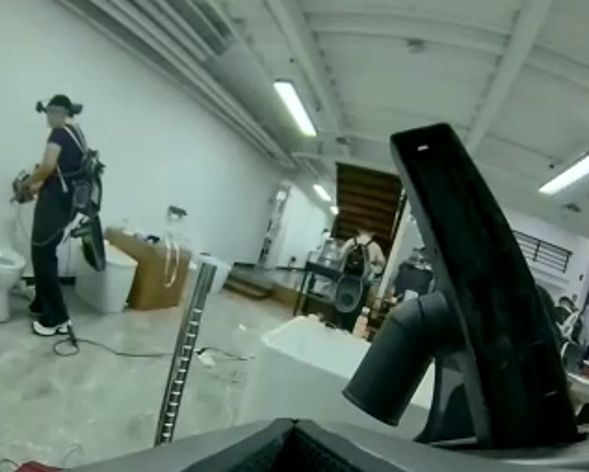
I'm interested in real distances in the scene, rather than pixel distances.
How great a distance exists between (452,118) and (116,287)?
3747 millimetres

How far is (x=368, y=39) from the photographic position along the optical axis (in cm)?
222.4

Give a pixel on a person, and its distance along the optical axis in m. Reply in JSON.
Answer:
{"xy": [58, 212], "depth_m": 1.550}

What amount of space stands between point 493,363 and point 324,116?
3.987 meters

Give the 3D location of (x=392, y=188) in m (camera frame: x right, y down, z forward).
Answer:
(1.721, -0.859, 4.855)

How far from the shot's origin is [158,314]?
244.2 cm

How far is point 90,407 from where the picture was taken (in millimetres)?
992

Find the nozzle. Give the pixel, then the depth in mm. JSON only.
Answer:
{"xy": [484, 283], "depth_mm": 124}

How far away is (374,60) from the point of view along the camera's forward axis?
2455 millimetres

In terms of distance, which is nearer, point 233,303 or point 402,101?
point 402,101

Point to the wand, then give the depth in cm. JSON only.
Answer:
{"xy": [181, 363], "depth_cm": 39.5}

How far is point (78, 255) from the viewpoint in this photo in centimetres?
223.4

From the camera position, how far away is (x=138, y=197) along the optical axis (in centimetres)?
294.8

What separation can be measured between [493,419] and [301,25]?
275.1 cm

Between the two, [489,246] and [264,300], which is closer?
[489,246]

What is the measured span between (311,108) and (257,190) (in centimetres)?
196.4

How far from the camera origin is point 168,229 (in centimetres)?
345.8

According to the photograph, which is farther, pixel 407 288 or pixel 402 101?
pixel 407 288

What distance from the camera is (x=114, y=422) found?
0.970 metres

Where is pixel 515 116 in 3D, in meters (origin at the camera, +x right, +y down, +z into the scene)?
(2.134, -1.245, 2.310)
